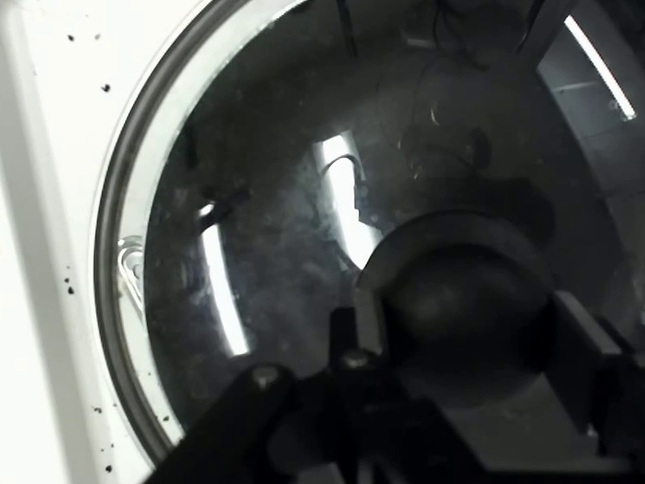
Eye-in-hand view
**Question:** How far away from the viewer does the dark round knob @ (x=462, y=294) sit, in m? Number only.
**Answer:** 0.150

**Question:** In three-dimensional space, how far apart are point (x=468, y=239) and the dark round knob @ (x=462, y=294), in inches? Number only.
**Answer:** 0.7

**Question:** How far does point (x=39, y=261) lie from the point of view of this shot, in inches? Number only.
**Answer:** 15.5

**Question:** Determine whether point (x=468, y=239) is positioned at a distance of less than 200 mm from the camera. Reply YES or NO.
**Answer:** YES.

